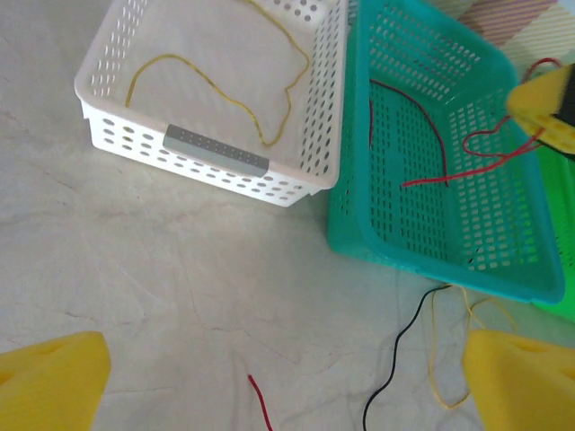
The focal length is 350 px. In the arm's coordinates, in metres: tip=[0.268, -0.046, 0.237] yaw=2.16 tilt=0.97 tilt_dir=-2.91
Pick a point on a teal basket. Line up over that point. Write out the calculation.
Teal basket: pixel (478, 233)
Going straight down, the gripper lands at: (155, 368)
Offset right in the image ≈ 0.357 m
Offset up in the image ≈ 0.154 m
Image right, in the arm's axes = (cos(yaw), sin(yaw)) = (cos(2.16), sin(2.16)) = (-0.556, 0.831)
Image up, in the arm's axes = (-sin(yaw), cos(yaw)) = (-0.831, -0.556)
Move = offset right × image right + offset up × image up = 0.357 × (-0.556, 0.831) + 0.154 × (-0.831, -0.556) = (-0.326, 0.211) m
Goal = tip + move = (0.268, -0.046) + (-0.326, 0.211) = (-0.058, 0.165) m
Distance to move = √((-0.326)² + 0.211²) = 0.388 m
Lined up before moving (within 0.02 m)? 0.388 ≥ 0.02, so no
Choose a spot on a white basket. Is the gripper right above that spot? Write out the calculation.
White basket: pixel (163, 127)
Going straight down, the gripper lands at: (155, 368)
Offset right in the image ≈ -0.029 m, after correcting for the viewing angle (in raw pixels, the point is right of the landing spot)
Offset up in the image ≈ 0.154 m
Image right, in the arm's axes = (cos(yaw), sin(yaw)) = (cos(2.16), sin(2.16)) = (-0.556, 0.831)
Image up, in the arm's axes = (-sin(yaw), cos(yaw)) = (-0.831, -0.556)
Move = offset right × image right + offset up × image up = -0.029 × (-0.556, 0.831) + 0.154 × (-0.831, -0.556) = (-0.112, -0.110) m
Goal = tip + move = (0.268, -0.046) + (-0.112, -0.110) = (0.156, -0.156) m
Distance to move = √((-0.112)² + (-0.110)²) = 0.157 m
Lined up (within 0.02 m)? 0.157 ≥ 0.02, so no
